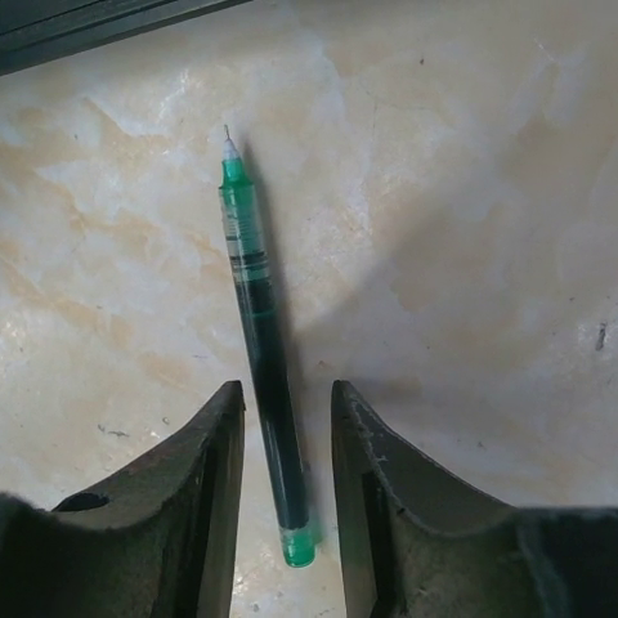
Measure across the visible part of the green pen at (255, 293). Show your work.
True size ≈ 12.6 cm
Opposite edges: (225, 128), (305, 566)
Apparent size = √((305 − 225)² + (566 − 128)²) = 445 px
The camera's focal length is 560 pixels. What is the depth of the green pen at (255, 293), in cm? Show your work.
Depth = focal length × true size / apparent size = 560 × 12.6 / 445 = 15.9 cm
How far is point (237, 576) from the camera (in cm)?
18.3
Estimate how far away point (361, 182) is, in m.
0.134
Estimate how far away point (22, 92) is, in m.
0.157
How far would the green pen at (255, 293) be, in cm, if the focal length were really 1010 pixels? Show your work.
Depth = focal length × true size / apparent size = 1010 × 12.6 / 445 = 28.6 cm
